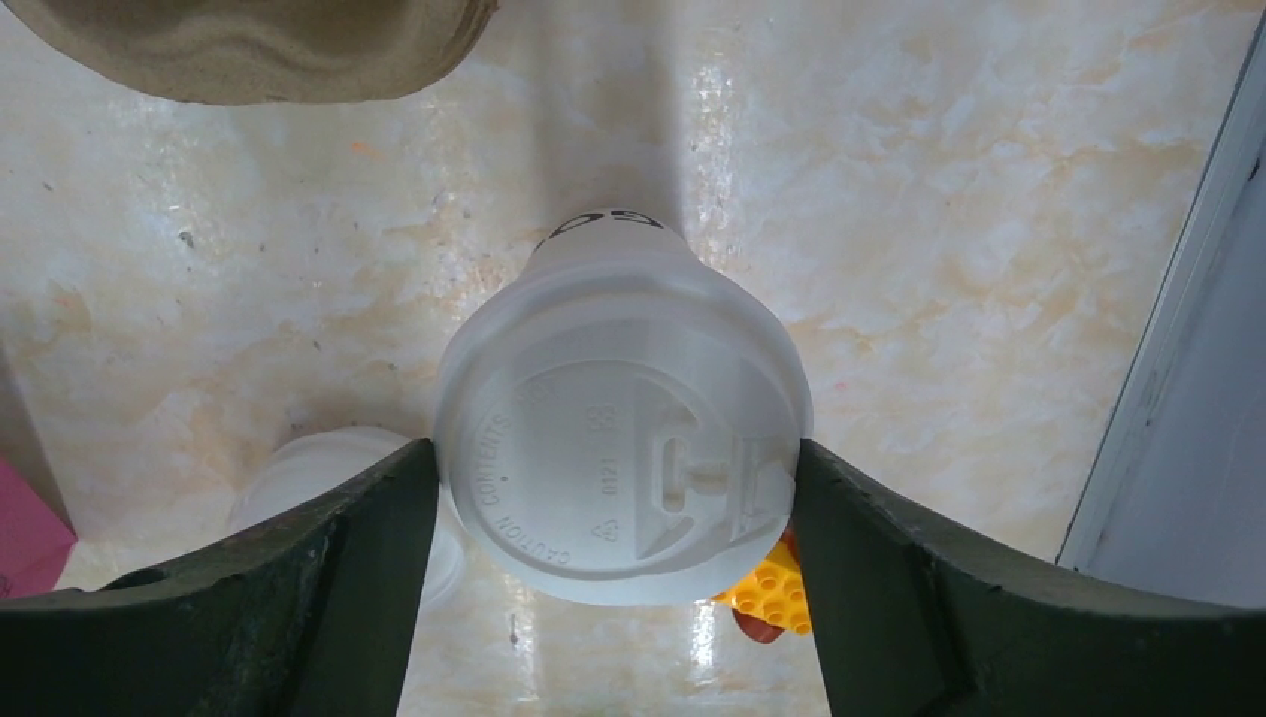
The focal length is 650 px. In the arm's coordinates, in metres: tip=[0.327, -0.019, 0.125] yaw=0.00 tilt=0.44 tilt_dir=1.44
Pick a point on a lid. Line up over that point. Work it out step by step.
Lid: at (620, 448)
Going straight down, the gripper lands at: (616, 452)
Error right in the picture ≈ 0.000 m
Error up in the picture ≈ 0.009 m
Picture right, in the arm's axes = (cos(yaw), sin(yaw)) = (cos(0.00), sin(0.00)) = (1.000, 0.000)
Picture up, in the arm's axes = (-sin(yaw), cos(yaw)) = (0.000, 1.000)
Move = error right · picture right + error up · picture up = 0.000 · (1.000, 0.000) + 0.009 · (0.000, 1.000) = (0.000, 0.009) m
Target = tip + move = (0.327, -0.019) + (0.000, 0.009) = (0.327, -0.010) m
Length of the move = √(0.000² + 0.009²) = 0.009 m
Lined up before the move (within 0.02 m)? 0.009 < 0.02, so yes
